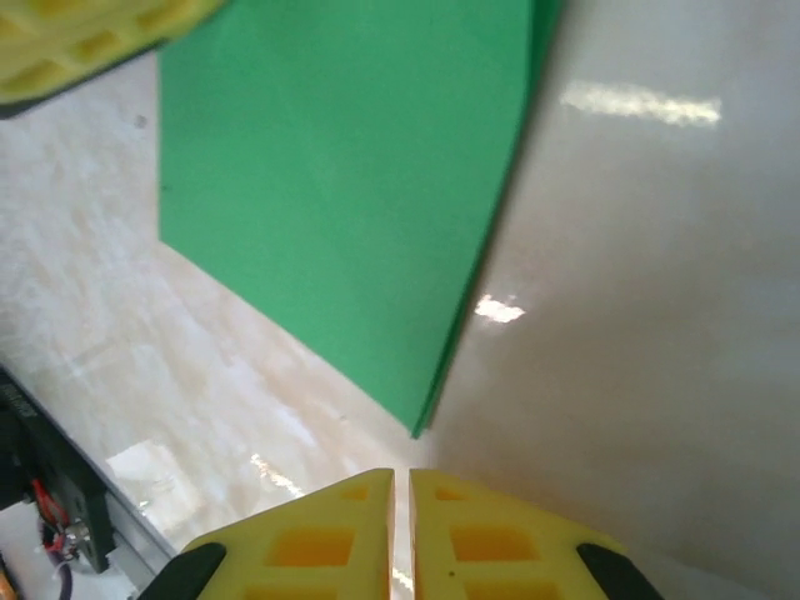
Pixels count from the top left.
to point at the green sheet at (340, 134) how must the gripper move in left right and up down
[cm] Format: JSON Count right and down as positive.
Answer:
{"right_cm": -1.1, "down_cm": -6.2}
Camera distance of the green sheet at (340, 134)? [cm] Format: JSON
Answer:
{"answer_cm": 8.6}
